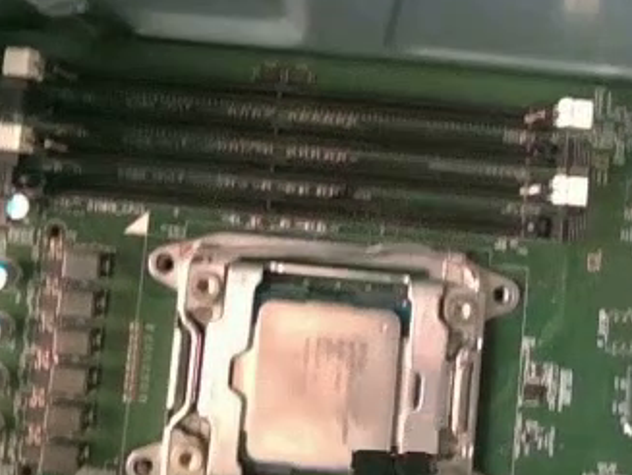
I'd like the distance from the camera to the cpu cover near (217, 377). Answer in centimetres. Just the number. 20.8
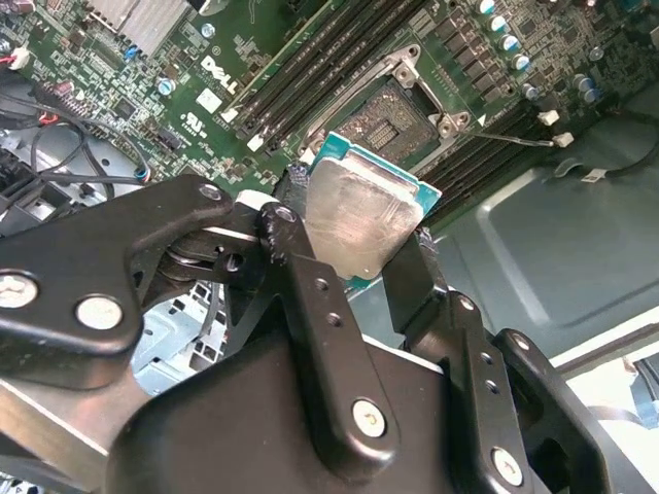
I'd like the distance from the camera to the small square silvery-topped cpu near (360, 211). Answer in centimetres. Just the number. 14.3
